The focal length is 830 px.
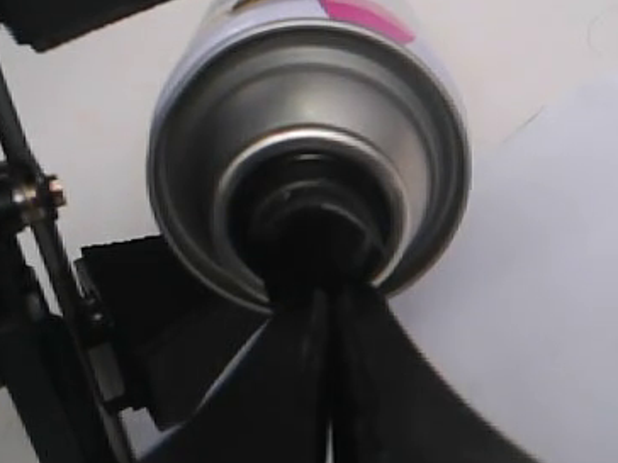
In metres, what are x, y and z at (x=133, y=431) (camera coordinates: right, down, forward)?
(-0.064, 0.073, 0.317)

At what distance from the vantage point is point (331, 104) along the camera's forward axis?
0.448 feet

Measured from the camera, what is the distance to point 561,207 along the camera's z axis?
27.0 centimetres

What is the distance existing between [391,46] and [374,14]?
0.011 meters

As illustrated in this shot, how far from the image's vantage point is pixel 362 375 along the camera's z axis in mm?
91

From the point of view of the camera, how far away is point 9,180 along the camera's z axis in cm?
15.2

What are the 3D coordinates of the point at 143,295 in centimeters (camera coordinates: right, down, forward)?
(-3.9, 1.5, 20.2)

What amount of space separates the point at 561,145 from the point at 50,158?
269 mm

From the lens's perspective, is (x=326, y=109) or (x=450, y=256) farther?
(x=450, y=256)

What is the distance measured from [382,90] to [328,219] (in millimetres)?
26

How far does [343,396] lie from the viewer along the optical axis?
0.321 ft

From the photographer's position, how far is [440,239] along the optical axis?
0.159 meters

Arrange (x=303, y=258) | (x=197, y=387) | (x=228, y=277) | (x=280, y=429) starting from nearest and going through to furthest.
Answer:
1. (x=280, y=429)
2. (x=303, y=258)
3. (x=228, y=277)
4. (x=197, y=387)

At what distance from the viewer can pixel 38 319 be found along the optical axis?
0.175 metres

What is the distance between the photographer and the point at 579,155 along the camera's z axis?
27.6cm

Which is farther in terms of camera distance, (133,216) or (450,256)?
(133,216)

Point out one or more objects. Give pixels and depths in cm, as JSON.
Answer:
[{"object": "can", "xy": [311, 150], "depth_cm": 13.5}, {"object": "black nozzle", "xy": [318, 221], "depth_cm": 13.0}]

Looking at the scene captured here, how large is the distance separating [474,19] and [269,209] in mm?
226
